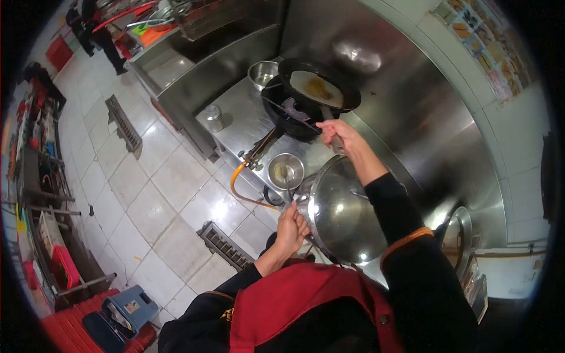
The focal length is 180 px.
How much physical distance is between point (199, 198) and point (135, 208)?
0.618 m

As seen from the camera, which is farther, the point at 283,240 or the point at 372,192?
the point at 283,240

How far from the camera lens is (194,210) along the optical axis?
1237 millimetres

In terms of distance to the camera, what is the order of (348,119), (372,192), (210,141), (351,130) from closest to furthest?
(372,192) → (351,130) → (348,119) → (210,141)

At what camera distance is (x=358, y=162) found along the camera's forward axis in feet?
1.133

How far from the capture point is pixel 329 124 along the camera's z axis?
39.3cm

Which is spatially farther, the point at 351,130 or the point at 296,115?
the point at 296,115

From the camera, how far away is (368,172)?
1.074ft

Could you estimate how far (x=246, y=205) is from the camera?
4.239 feet

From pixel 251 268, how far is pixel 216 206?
0.976 metres

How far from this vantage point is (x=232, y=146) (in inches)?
27.70

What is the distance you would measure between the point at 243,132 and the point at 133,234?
131.5 cm

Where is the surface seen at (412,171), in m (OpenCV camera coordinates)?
(0.738, -0.035, 0.807)

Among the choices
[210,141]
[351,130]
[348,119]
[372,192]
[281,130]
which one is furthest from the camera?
[210,141]

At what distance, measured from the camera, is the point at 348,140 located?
363 mm

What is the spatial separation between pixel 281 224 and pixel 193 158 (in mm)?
1163

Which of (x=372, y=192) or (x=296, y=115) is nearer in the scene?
(x=372, y=192)

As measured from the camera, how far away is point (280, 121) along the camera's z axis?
2.067 feet

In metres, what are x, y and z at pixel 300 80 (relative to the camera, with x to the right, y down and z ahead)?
(0.081, -0.362, 0.605)

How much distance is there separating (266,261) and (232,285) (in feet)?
0.327

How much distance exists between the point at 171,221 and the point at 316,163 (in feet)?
3.795

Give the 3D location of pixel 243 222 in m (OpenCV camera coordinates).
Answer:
(-0.256, 0.330, 1.280)

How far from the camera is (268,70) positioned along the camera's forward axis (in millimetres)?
723
